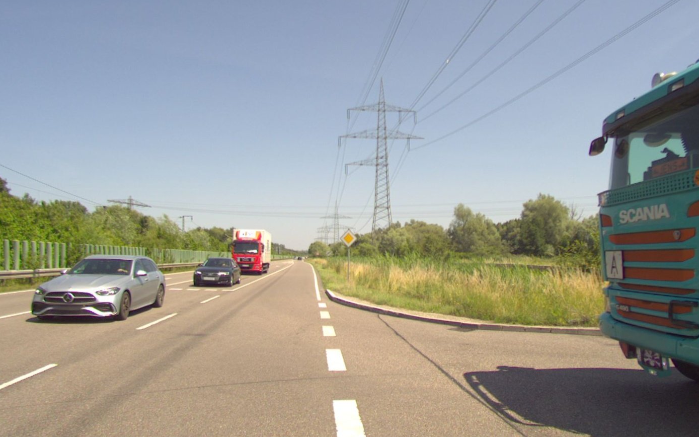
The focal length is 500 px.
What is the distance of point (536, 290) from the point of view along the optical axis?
14283 mm

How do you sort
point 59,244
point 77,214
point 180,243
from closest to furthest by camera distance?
point 59,244 < point 77,214 < point 180,243

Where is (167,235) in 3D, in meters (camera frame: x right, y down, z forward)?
(-19.21, 1.85, 53.42)

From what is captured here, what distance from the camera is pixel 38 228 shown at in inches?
1129

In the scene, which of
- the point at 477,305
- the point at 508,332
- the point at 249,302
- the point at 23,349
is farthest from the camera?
the point at 249,302

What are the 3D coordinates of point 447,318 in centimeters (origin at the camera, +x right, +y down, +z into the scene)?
(245, 245, 1245)

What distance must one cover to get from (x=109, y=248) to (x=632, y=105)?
114 feet

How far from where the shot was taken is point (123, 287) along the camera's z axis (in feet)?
38.0

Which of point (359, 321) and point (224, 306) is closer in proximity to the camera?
point (359, 321)

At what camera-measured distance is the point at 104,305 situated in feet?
36.7

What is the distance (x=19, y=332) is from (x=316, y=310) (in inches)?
298

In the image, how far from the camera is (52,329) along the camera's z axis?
10176 millimetres

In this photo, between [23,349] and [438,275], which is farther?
[438,275]

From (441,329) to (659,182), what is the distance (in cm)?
705

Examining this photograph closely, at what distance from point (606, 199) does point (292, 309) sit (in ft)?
35.4

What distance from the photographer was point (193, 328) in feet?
35.3

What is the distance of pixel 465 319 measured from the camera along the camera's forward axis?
12194mm

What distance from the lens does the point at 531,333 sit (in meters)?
9.99

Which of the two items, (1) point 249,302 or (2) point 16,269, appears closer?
(1) point 249,302

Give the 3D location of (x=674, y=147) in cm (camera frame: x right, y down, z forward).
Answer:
(298, -63, 457)

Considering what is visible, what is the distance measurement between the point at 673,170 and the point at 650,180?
12.0 inches

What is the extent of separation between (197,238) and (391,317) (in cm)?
6349

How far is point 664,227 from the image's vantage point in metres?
4.52
